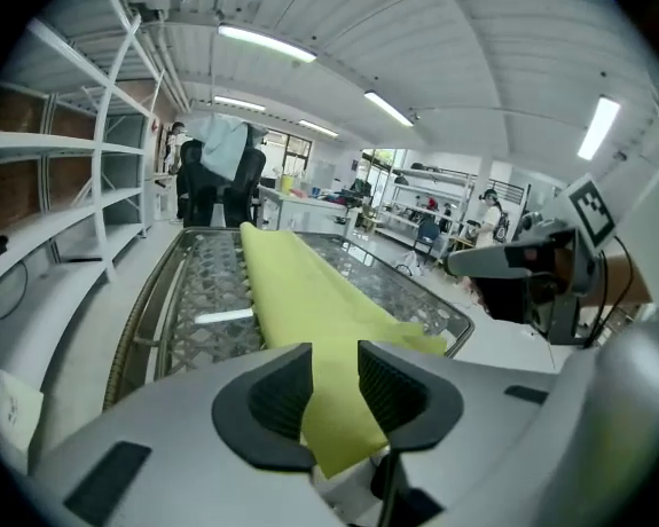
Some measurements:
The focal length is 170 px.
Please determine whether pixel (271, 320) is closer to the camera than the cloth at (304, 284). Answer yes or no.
Yes.
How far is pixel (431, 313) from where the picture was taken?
About 35.5 cm.
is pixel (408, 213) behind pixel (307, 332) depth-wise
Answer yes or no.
Yes.
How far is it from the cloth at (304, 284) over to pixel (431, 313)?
Close to 29.4 cm.
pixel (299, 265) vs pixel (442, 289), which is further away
Pixel (442, 289) is further.
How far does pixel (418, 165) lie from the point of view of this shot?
347.7 cm, roughly.
